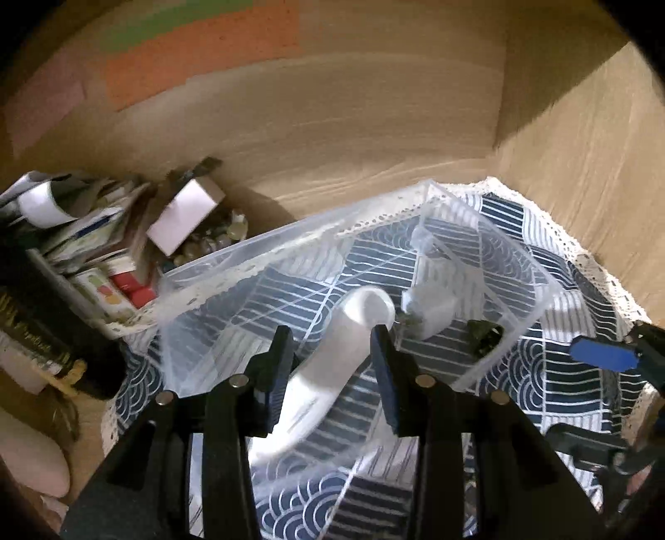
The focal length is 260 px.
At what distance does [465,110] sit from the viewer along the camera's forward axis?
0.285m

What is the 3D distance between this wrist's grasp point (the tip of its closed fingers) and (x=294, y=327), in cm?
9.0

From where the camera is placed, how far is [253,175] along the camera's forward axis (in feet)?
0.893

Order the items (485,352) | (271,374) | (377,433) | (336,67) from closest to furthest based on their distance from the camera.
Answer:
(271,374) < (377,433) < (485,352) < (336,67)

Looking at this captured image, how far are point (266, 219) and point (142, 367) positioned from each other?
229 mm

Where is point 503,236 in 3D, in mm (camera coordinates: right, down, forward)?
(137, -26, 170)

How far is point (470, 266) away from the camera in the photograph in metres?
0.247

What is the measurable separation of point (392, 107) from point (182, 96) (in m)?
0.241

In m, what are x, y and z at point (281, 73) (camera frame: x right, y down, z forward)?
(-0.052, -0.198, 0.199)

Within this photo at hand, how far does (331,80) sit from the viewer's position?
221 millimetres

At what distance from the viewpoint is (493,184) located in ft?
1.119

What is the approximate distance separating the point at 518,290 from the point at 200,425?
291 mm

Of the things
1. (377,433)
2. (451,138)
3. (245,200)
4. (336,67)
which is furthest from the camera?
(451,138)

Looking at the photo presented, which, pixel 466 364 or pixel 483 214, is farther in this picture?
pixel 483 214

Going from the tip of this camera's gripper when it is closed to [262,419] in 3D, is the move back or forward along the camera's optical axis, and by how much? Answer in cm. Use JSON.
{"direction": "back", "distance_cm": 6.3}

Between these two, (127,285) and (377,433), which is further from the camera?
(127,285)

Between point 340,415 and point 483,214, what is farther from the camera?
point 483,214

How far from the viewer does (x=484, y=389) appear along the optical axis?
160 mm

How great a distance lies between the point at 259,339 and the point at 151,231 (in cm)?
14.2

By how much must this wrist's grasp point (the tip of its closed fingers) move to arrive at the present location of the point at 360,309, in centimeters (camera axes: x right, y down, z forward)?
(2.0, -0.6, 4.8)

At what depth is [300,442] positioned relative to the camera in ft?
0.482

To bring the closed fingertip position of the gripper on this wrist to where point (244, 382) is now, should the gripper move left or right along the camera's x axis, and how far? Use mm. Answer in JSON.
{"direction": "left", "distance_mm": 29}

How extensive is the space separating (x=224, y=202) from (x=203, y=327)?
0.148m

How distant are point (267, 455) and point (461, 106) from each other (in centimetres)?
45.1

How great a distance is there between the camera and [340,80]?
223mm

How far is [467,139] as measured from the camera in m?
0.324

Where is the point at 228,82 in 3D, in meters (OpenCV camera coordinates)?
(-0.103, -0.184, 0.188)
